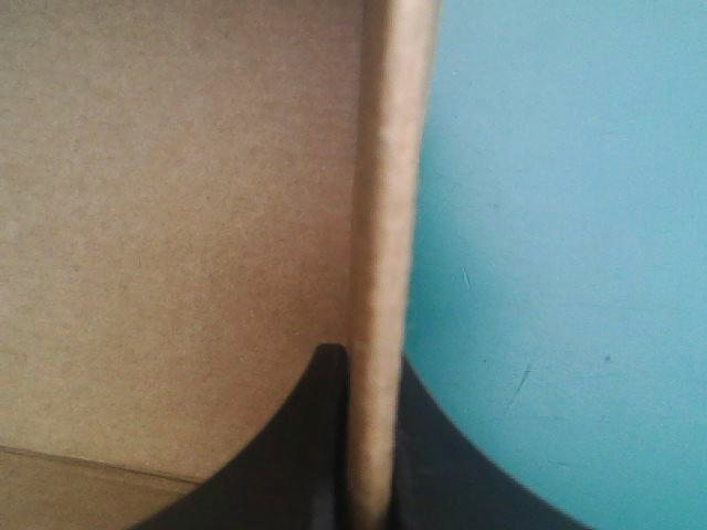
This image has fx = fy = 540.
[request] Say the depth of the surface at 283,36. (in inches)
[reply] Maybe 6.3 in.
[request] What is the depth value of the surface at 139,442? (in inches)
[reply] 7.6 in.
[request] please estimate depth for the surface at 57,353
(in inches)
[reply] 7.4 in from the camera.
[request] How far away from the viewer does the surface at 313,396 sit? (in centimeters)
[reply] Roughly 9.3 cm from the viewpoint.
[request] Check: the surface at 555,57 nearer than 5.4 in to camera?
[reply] Nope.
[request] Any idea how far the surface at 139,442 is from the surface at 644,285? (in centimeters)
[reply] My estimate is 22.9 cm.
